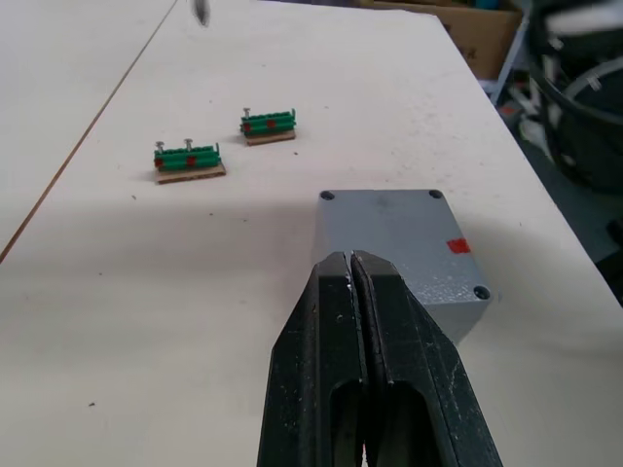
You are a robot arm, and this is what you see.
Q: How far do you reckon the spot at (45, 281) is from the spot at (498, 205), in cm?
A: 31.3 cm
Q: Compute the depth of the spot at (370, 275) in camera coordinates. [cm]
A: 7.8 cm
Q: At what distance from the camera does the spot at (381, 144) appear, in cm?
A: 34.0 cm
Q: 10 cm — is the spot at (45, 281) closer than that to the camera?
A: no
